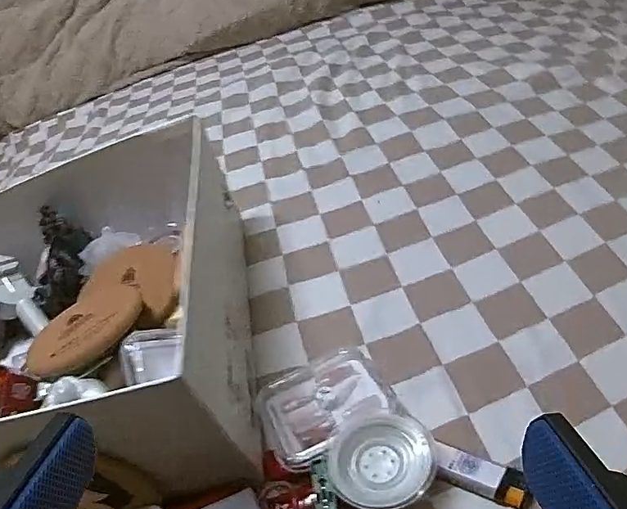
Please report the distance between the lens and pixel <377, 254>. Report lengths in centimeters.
38.9 cm.
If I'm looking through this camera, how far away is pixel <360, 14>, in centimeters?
81.0 cm.
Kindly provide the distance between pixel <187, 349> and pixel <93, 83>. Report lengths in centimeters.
79.6 cm.
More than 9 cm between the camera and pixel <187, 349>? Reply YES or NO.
YES.
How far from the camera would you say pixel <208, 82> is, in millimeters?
747 mm.
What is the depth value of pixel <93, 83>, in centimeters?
83.2 cm.
